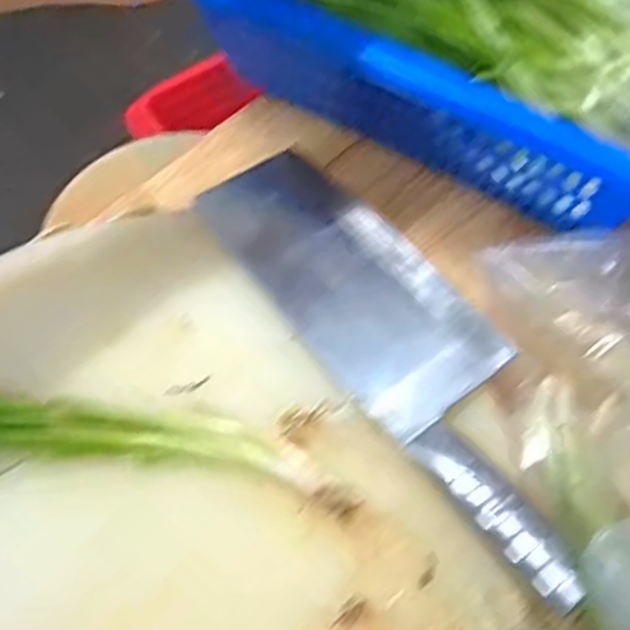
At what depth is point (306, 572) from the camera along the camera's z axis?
358mm

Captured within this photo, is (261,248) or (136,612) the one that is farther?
(261,248)

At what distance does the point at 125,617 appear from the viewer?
353 mm

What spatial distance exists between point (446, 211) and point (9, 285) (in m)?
0.28

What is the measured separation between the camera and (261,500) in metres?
0.38

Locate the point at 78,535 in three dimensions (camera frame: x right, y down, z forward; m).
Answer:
(-0.117, 0.109, 0.371)

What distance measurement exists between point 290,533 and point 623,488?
0.17m

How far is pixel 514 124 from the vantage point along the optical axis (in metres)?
0.42

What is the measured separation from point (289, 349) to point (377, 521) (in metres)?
0.11

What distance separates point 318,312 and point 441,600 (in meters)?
0.17

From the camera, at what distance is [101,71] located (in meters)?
1.62

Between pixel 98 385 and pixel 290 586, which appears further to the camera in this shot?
pixel 98 385

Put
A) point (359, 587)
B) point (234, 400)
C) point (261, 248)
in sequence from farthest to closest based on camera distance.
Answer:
point (261, 248) → point (234, 400) → point (359, 587)

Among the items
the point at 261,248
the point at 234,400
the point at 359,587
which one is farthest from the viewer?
the point at 261,248

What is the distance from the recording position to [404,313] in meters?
0.43

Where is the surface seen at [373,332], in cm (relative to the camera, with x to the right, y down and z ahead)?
(3.4, 1.1, 42.2)

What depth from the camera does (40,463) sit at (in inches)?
15.13

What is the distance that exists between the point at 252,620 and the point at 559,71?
0.36 metres

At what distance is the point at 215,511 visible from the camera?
37.6 cm

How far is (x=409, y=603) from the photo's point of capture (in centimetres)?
34.3

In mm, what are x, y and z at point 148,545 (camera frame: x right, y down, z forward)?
(-83, 115, 370)

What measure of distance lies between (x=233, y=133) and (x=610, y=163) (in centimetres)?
26.6

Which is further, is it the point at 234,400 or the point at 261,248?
the point at 261,248
